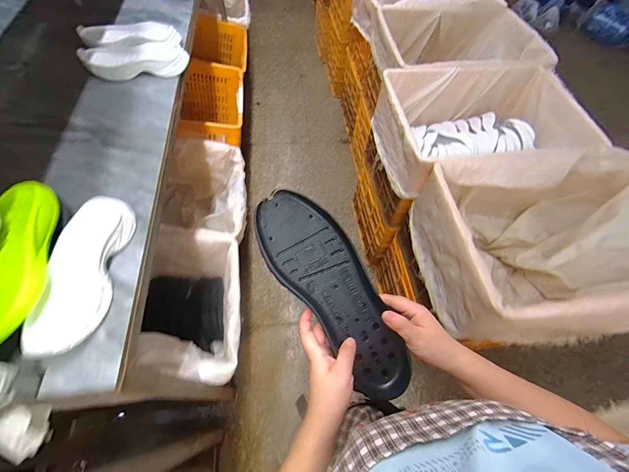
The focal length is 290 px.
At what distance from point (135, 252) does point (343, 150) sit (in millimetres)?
1664

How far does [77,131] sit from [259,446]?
1234 millimetres

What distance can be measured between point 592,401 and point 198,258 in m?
1.807

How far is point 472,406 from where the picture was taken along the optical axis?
275mm

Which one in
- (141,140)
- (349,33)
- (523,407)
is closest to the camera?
(523,407)

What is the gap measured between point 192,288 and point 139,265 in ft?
2.540

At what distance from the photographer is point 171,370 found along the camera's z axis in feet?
2.482

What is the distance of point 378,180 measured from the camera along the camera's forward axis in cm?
126.0

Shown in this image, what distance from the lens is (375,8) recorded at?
131.0 centimetres

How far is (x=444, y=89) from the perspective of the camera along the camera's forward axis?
1.125 m

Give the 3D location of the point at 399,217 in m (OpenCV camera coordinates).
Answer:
(0.329, -0.073, 1.112)

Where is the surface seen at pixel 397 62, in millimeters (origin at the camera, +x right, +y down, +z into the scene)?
(322, -669, 1107)

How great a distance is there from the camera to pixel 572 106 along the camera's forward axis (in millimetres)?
991

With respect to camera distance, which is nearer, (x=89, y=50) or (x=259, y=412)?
(x=89, y=50)

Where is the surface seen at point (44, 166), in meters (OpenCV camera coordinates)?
(-0.571, -0.146, 0.606)

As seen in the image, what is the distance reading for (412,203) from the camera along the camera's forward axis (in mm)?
997

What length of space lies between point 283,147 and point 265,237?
66.57 inches

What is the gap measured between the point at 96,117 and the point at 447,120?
1.266 meters

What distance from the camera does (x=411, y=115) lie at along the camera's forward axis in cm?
119.5

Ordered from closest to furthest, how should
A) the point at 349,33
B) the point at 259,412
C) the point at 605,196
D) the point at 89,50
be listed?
1. the point at 89,50
2. the point at 605,196
3. the point at 259,412
4. the point at 349,33

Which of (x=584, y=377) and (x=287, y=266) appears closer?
(x=287, y=266)

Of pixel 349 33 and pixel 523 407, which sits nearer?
pixel 523 407

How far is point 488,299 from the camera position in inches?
25.76
